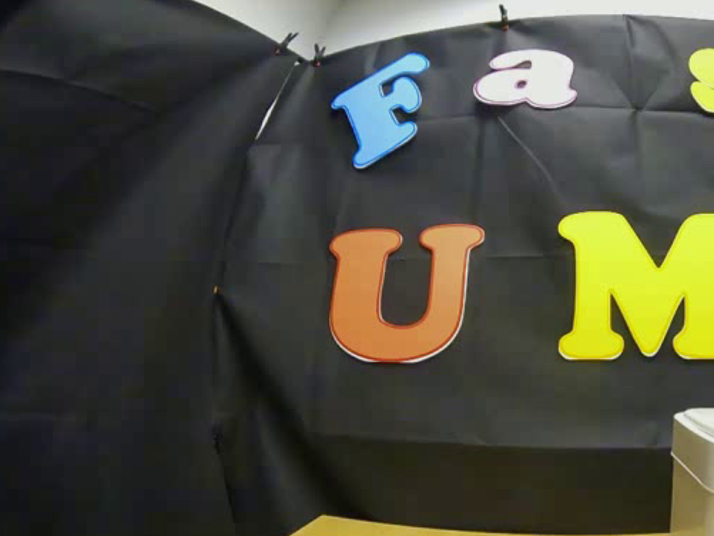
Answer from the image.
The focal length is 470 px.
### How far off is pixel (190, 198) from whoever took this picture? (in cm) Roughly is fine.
83 cm

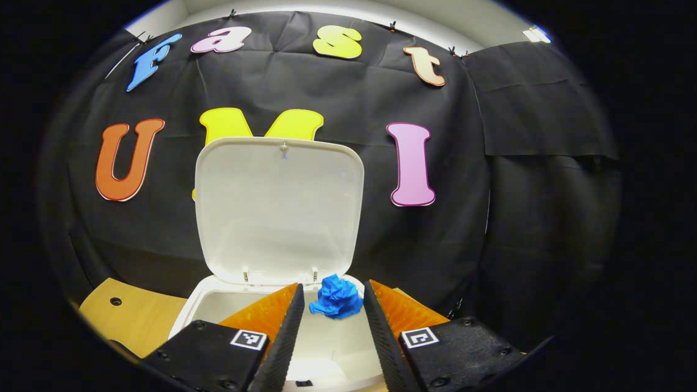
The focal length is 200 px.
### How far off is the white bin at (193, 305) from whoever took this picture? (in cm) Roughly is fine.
12 cm

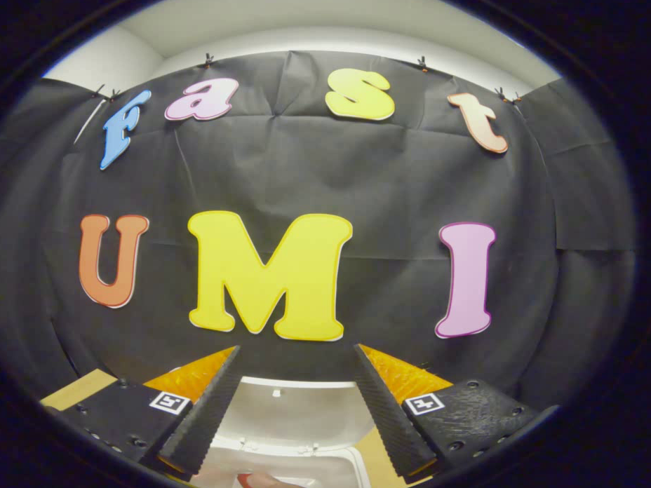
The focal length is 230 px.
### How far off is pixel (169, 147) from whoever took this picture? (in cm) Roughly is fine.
45 cm

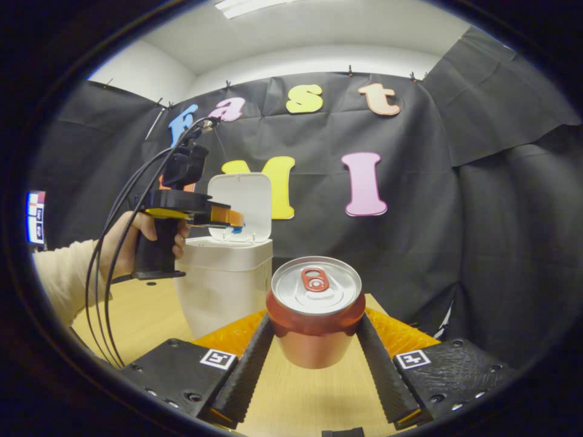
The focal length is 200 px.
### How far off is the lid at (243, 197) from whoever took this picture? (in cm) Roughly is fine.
51 cm

